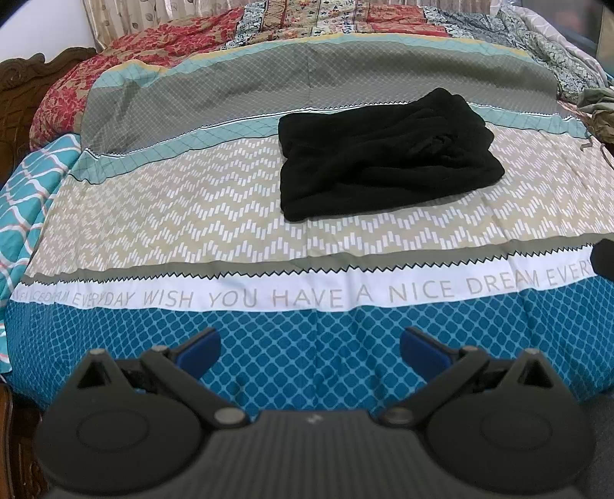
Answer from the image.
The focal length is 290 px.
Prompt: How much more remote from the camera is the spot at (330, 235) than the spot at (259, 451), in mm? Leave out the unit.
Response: 245

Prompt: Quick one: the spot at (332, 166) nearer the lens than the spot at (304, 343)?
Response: no

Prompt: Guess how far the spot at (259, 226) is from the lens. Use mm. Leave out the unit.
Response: 316

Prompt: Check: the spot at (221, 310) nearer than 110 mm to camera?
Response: no

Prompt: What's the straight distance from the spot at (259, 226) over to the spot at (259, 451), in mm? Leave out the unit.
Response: 285

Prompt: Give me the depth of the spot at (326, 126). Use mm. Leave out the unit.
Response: 360

